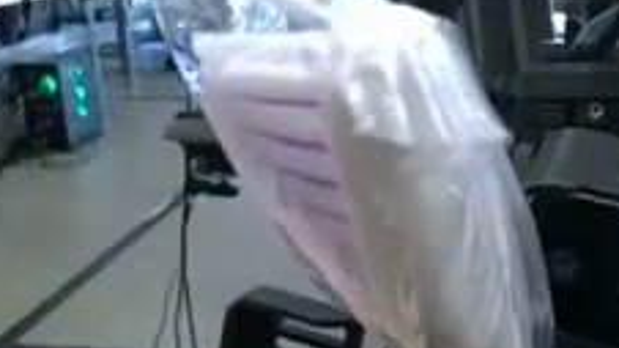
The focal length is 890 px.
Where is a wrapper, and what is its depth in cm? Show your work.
Position in the image: (330, 75)
Edge pixels: (297, 253), (493, 117)
Size in the image = √((493 - 297)² + (253 - 117)²) = 239 px
Physical size ≈ 2.8 cm
Distance = focal length · physical size / size in the image = 890 · 2.8 / 239 = 10.4 cm
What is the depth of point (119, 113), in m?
5.318
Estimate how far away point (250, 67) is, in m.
0.100
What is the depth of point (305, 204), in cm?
10.1
